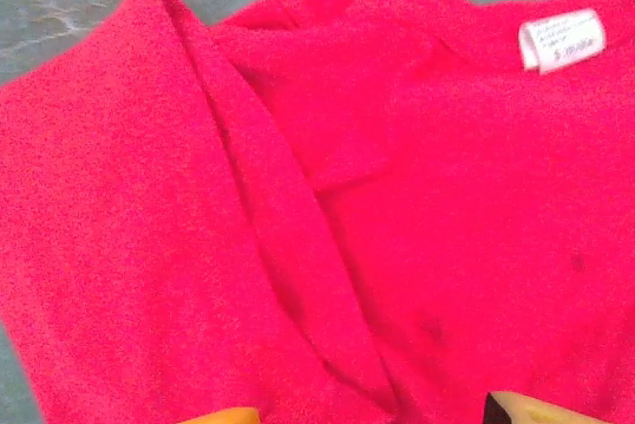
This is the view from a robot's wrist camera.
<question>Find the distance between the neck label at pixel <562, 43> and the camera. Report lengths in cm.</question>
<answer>about 17.4 cm</answer>
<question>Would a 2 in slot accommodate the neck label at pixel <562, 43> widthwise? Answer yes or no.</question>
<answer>yes</answer>
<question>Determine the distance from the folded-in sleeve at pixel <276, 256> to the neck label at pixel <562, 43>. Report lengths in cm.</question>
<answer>about 13.4 cm</answer>
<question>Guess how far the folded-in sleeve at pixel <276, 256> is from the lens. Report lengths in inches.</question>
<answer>about 6.8 in</answer>
